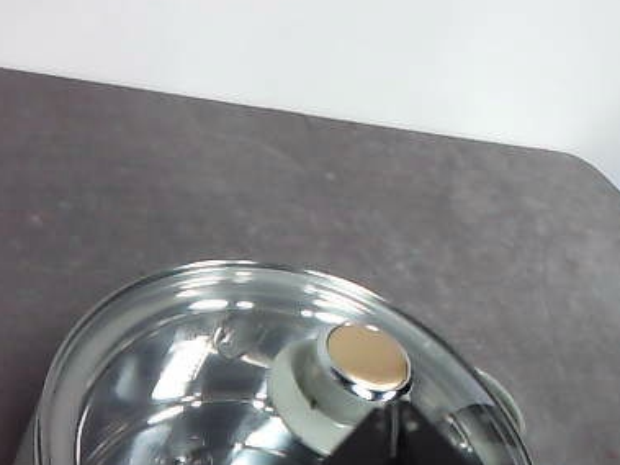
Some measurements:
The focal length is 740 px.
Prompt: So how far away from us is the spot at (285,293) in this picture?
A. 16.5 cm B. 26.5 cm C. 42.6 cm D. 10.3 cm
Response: C

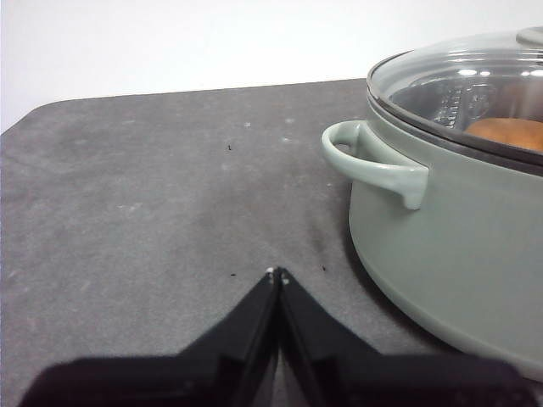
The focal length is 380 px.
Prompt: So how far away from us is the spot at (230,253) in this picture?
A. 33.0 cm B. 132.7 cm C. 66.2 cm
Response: A

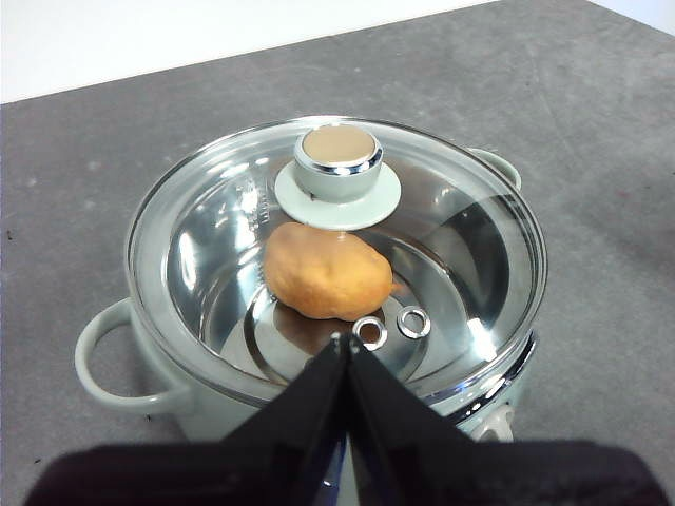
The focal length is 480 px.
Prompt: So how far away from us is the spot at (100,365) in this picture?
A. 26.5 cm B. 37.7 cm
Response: B

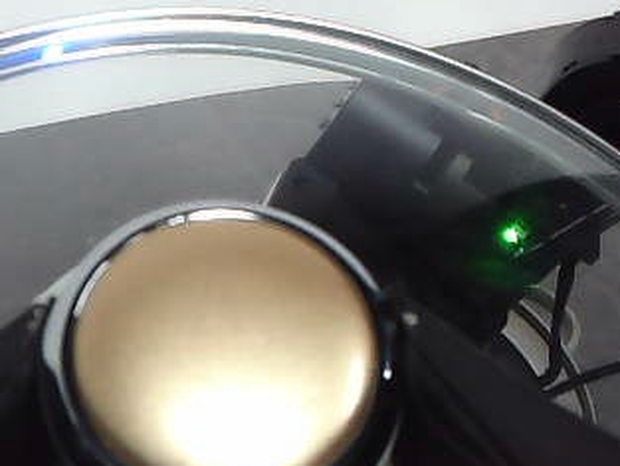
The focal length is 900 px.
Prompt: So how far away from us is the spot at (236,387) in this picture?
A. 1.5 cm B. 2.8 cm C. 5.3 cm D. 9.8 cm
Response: D

